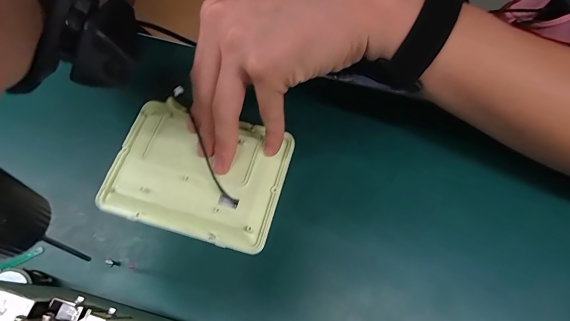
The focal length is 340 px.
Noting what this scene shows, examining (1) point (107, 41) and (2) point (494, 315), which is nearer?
(1) point (107, 41)

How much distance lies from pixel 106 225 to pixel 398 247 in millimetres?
229

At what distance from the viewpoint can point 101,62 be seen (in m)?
0.17

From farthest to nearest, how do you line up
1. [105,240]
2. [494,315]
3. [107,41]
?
[105,240] → [494,315] → [107,41]

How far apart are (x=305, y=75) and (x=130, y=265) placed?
18.9 cm

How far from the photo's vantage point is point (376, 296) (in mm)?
239

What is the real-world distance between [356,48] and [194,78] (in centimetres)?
11.7

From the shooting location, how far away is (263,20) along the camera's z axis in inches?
7.69

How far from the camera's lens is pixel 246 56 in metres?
0.20

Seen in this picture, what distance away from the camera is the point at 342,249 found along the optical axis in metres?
0.26

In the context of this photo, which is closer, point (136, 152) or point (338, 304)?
point (338, 304)

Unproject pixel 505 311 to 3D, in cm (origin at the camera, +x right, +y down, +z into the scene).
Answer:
(15.3, 10.4, 23.2)

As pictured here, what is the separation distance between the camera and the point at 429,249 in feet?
0.84

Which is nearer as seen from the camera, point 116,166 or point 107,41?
point 107,41

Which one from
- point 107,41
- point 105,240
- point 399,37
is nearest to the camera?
point 107,41

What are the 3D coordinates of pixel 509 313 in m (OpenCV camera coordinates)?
(0.155, 0.105, 0.231)

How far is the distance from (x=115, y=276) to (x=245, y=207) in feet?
0.35

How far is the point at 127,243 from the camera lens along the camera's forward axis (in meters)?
0.26

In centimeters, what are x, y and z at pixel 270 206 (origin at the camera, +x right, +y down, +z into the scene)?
(-1.1, 3.5, 25.6)

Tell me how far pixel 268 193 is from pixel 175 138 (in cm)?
8.7

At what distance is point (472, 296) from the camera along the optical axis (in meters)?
0.23

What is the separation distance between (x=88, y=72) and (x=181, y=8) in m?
0.89

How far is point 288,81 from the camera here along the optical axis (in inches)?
8.15
